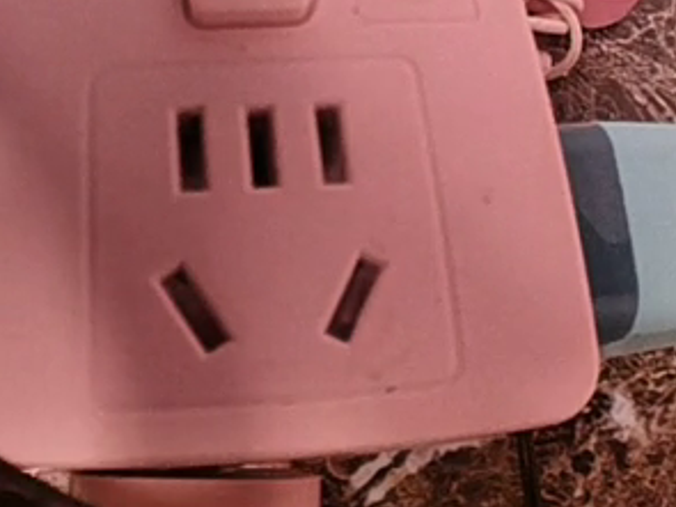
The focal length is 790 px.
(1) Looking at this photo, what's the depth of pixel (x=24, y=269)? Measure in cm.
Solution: Depth: 6.3 cm.
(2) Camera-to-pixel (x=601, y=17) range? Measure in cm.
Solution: 18.9 cm, roughly.
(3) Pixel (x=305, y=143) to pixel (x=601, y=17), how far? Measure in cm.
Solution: Roughly 14.8 cm.
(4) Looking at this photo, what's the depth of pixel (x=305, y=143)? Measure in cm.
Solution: Around 6.9 cm.
